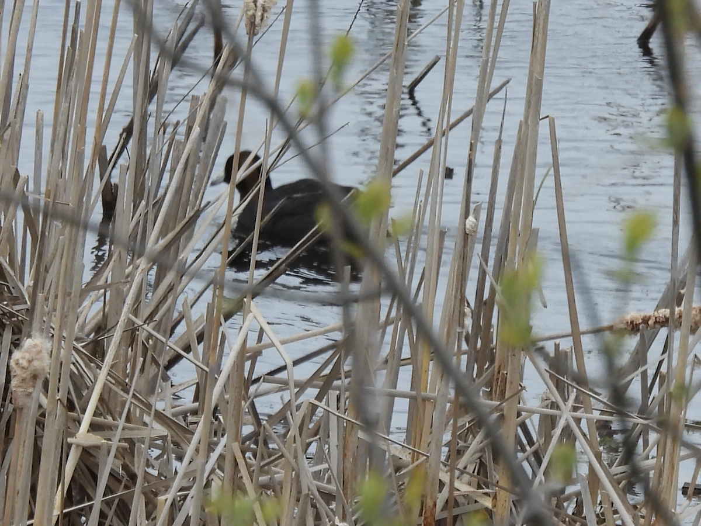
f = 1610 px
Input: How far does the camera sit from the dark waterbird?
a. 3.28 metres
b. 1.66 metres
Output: a.
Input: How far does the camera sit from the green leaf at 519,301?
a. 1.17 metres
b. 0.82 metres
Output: b.
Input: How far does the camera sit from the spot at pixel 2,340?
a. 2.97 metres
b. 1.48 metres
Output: b.
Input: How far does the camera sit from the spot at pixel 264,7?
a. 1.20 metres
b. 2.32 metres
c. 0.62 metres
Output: a.
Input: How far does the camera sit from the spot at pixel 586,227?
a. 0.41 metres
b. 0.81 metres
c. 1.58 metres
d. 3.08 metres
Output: d.
